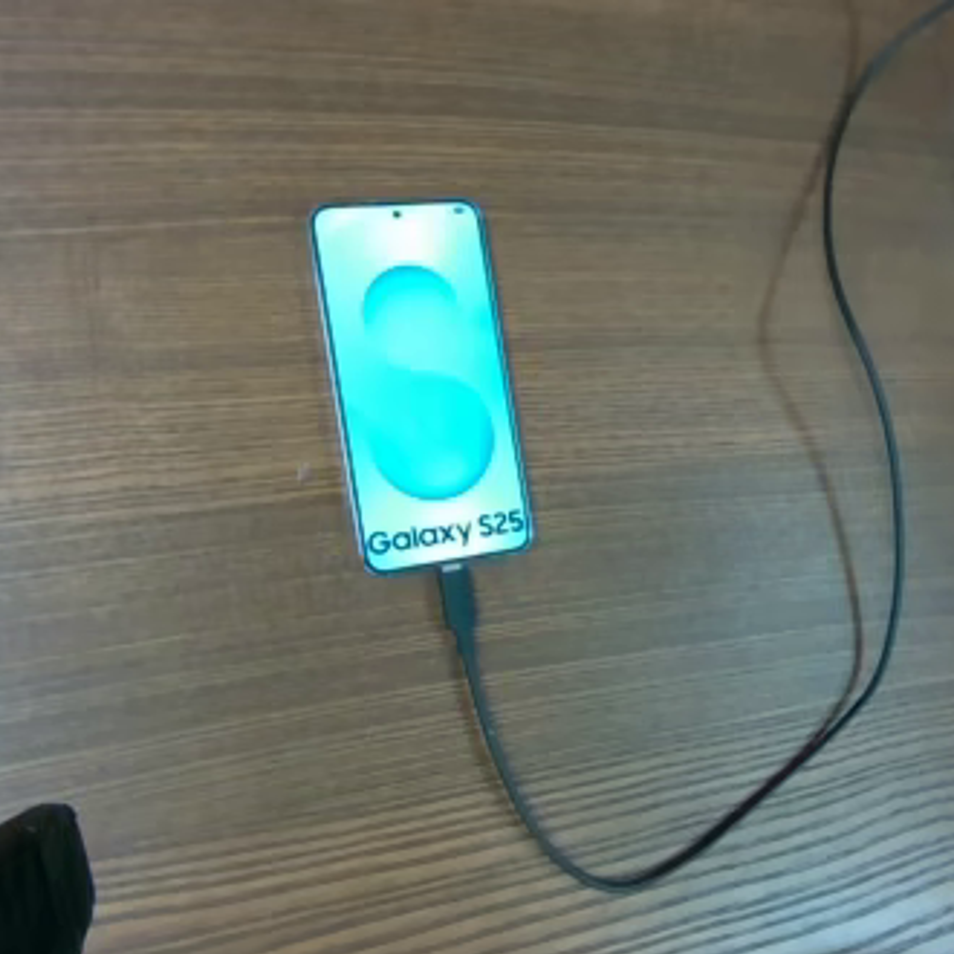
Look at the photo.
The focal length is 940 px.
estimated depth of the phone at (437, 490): 37.4 cm
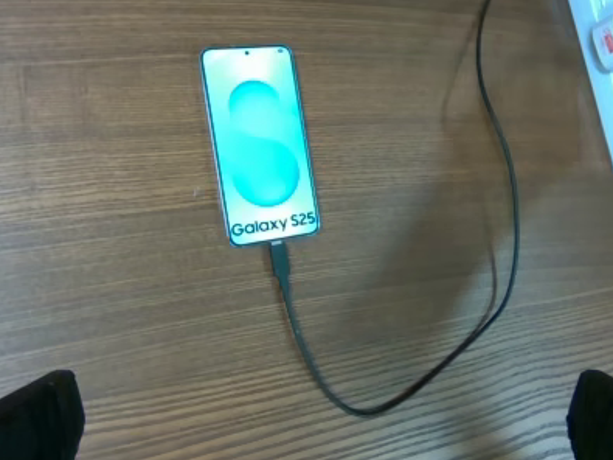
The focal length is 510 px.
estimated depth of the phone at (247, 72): 37.3 cm
